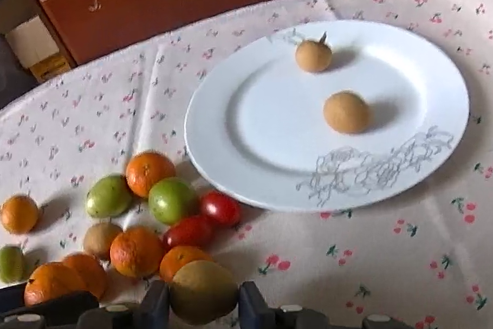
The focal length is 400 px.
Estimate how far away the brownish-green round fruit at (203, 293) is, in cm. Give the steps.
Actual size: about 2.3 cm
Endpoints: (188, 263), (216, 319)
Apparent size = sqrt((216 - 188)^2 + (319 - 263)^2) = 63 px
Distance from the camera = focal length * actual size / apparent size = 400 * 2.3 / 63 = 14.6 cm
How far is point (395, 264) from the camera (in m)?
0.184
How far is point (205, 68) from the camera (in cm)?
36.2
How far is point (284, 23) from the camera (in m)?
0.371
